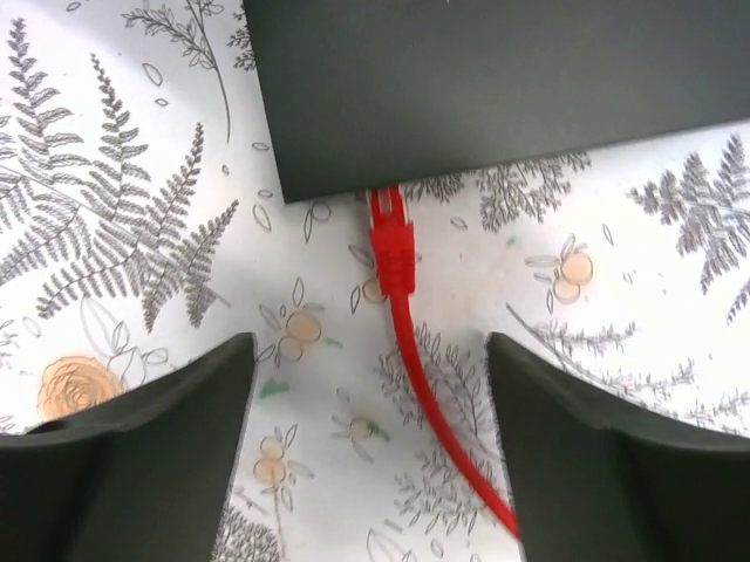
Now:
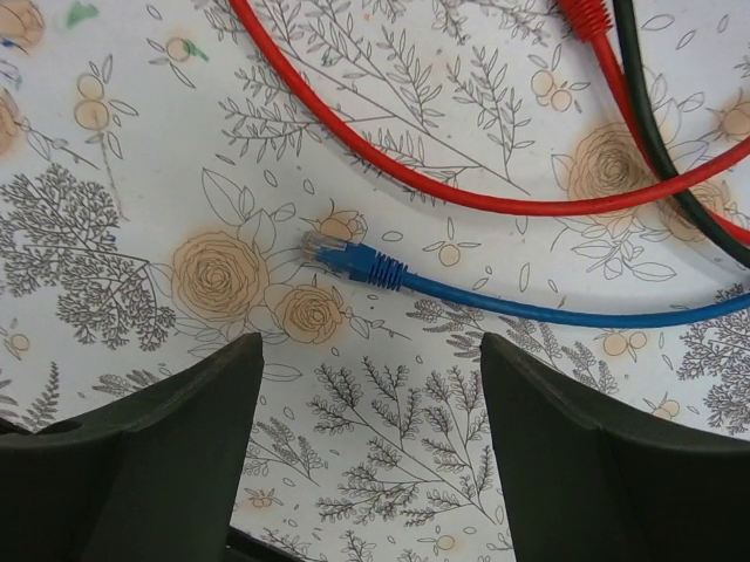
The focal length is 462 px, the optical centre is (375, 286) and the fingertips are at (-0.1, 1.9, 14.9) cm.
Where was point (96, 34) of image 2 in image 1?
[285, 407]
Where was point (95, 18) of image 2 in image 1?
[286, 392]
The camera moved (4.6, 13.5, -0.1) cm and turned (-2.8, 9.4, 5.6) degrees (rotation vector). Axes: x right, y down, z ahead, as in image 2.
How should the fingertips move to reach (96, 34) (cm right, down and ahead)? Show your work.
Same point in image 1: (285, 407)
Lens distortion: small
With the camera's turn undone = (285, 407) rotated by (2.8, -9.4, -5.6) degrees = (217, 400)
Disparity in y = 400 - 34 = 366 px
Pixels from centre = 400 - 286 = 114 px
Depth = (focal length * move down - pixels from centre * move ahead) / disparity = (462 * 13.5 - 114 * (-0.1)) / 366 = (6237 - (-11.4)) / 366 = 6248.4 / 366 = 17.1 cm
Right of the camera ≈ -10.5 cm
Down from the camera ≈ -9.5 cm
From the fingertips = (right, down, depth) - fingertips = (-10.5, -9.5, 17.1) - (-0.1, 1.9, 14.9) = (-10.4, -11.4, 2.2) cm
Between the fingers? no
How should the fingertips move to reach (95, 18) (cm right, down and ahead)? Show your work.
Same point in image 1: (286, 392)
Lens distortion: small
With the camera's turn undone = (286, 392) rotated by (2.8, -9.4, -5.6) degrees = (216, 385)
Disparity in y = 385 - 18 = 367 px
Pixels from centre = 385 - 286 = 99 px
Depth = (focal length * move down - pixels from centre * move ahead) / disparity = (462 * 13.5 - 99 * (-0.1)) / 367 = (6237 - (-9.9)) / 367 = 6246.9 / 367 = 17.0 cm
Right of the camera ≈ -10.5 cm
Down from the camera ≈ -10.0 cm
From the fingertips = (right, down, depth) - fingertips = (-10.5, -10.0, 17.0) - (-0.1, 1.9, 14.9) = (-10.4, -11.9, 2.1) cm
Between the fingers? no
